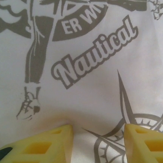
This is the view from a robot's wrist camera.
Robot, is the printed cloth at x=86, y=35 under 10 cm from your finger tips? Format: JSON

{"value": true}

